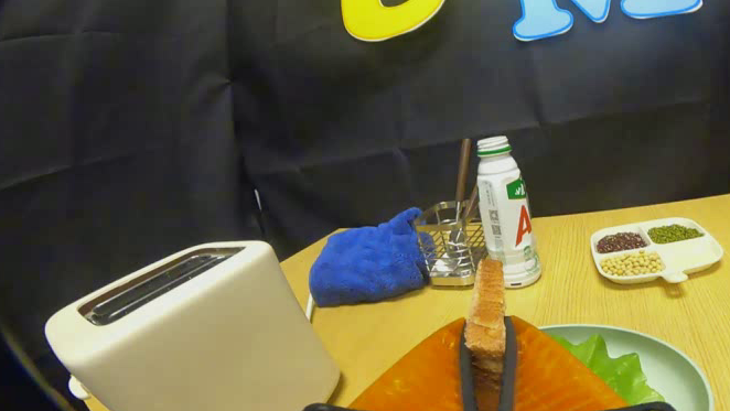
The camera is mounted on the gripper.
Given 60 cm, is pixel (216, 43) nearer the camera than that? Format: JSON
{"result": false}

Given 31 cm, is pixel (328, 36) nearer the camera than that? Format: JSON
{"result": false}

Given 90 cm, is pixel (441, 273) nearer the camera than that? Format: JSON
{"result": true}

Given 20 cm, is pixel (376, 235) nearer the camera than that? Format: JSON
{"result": false}

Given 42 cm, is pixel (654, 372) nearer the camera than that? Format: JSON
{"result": true}

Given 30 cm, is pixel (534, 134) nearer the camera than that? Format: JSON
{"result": false}

